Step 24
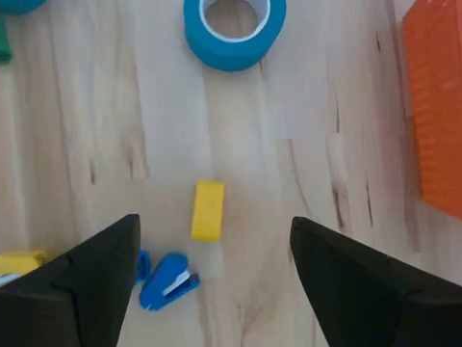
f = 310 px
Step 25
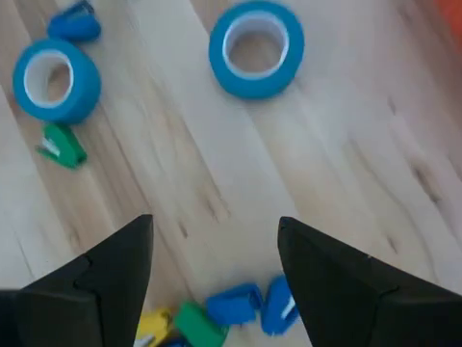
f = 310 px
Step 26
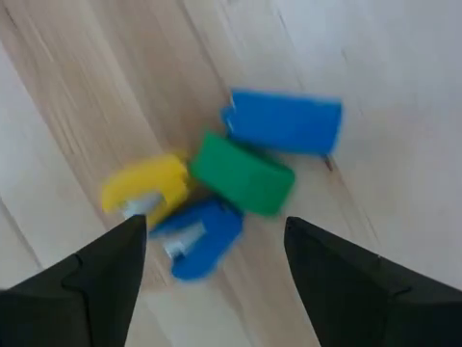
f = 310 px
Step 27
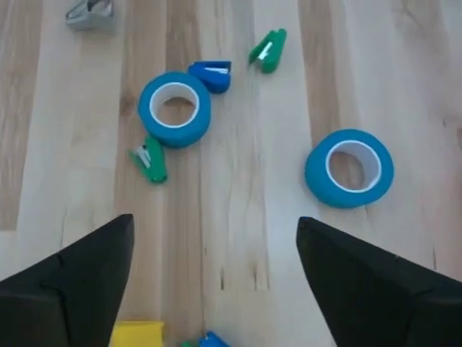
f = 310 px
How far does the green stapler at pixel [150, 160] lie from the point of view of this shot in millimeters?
266
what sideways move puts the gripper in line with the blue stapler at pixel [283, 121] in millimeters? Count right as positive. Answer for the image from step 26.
21
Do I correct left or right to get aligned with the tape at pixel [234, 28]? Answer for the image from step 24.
right
